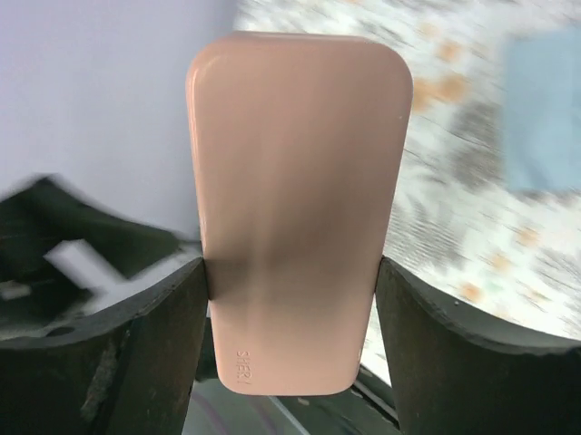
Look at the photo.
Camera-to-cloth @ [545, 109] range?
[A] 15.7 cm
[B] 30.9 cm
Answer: B
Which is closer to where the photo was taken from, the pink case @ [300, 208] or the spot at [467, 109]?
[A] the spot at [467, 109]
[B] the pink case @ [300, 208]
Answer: B
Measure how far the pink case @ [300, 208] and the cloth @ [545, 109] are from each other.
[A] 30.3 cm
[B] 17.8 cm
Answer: A
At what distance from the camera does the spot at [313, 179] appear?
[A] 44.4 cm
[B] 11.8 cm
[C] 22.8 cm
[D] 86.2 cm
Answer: B
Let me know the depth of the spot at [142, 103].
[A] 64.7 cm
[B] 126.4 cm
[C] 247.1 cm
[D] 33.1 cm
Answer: A
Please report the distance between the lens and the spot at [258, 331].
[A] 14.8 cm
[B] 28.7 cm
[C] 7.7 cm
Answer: A
